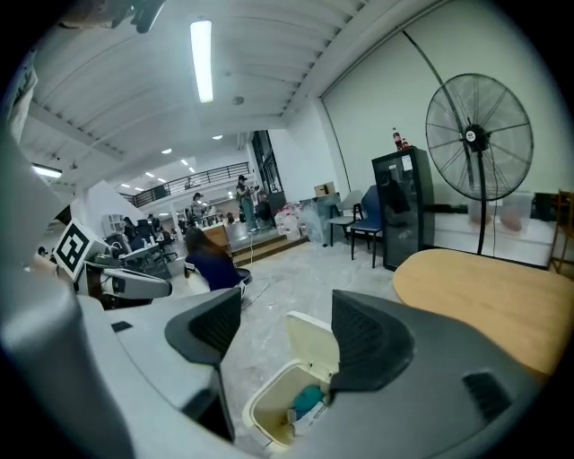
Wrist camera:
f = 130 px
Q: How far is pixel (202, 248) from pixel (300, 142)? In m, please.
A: About 2.730 m
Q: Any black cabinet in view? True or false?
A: True
